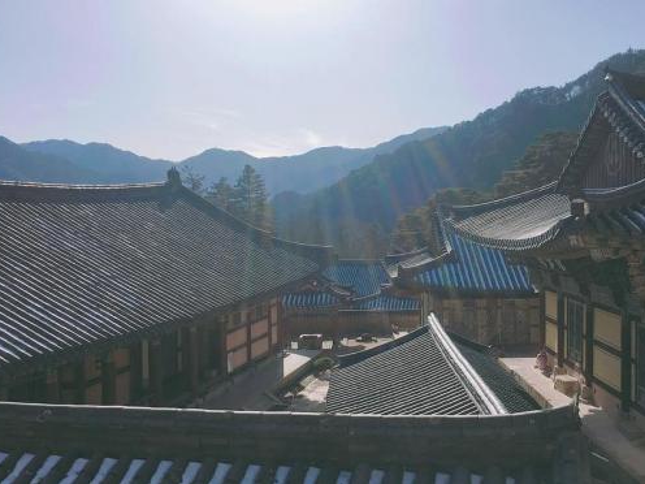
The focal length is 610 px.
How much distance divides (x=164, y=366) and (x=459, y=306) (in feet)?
31.7

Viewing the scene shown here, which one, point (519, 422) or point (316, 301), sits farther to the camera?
point (316, 301)

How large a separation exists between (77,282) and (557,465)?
10.9 meters

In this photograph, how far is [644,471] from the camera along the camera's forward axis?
9217 mm

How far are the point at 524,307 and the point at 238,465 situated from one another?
54.6 feet

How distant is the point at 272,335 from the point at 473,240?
9635 mm

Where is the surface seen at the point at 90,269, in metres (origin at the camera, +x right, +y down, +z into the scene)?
(-5.20, 0.63, 13.96)

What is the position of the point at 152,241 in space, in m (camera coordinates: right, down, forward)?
(-4.98, -0.02, 18.20)

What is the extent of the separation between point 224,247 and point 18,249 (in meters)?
8.56

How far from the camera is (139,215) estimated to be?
20.1m

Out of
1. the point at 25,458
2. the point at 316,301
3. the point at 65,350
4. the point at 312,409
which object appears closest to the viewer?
the point at 25,458

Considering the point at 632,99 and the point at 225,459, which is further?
the point at 632,99

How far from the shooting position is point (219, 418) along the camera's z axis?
5294 millimetres

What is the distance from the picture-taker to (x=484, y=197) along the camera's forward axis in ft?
209

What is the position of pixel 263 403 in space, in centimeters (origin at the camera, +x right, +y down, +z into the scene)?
(-175, 482, 1815)

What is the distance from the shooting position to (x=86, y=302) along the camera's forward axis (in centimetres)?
1205

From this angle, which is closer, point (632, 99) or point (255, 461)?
point (255, 461)

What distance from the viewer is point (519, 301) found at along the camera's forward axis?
789 inches

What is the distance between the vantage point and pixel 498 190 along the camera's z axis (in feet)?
198

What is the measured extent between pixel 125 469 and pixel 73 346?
537 cm

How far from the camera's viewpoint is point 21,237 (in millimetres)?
14053

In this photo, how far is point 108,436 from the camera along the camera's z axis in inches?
217

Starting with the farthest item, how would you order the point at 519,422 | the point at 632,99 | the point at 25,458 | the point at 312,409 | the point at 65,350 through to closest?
the point at 312,409 → the point at 632,99 → the point at 65,350 → the point at 25,458 → the point at 519,422
